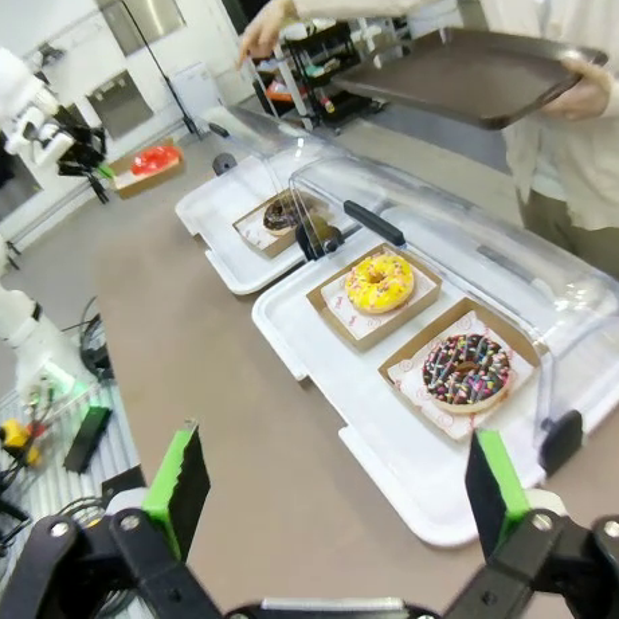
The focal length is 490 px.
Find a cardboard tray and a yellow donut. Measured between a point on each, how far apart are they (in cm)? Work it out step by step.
Cardboard tray: pixel (314, 296), depth ≈ 67.2 cm
Yellow donut: pixel (380, 283), depth ≈ 63.4 cm
Difference in the image plane ≈ 8.7 cm
Depth difference = 67.2 - 63.4 = 3.8 cm
Straight-line distance = sqrt(difference in the image plane^2 + depth difference^2) = sqrt(8.7^2 + 3.8^2) = 9.5 cm
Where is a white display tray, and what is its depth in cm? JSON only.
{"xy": [410, 458], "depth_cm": 47.8}
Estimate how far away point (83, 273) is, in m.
2.934
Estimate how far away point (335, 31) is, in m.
2.781
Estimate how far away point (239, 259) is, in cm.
84.3
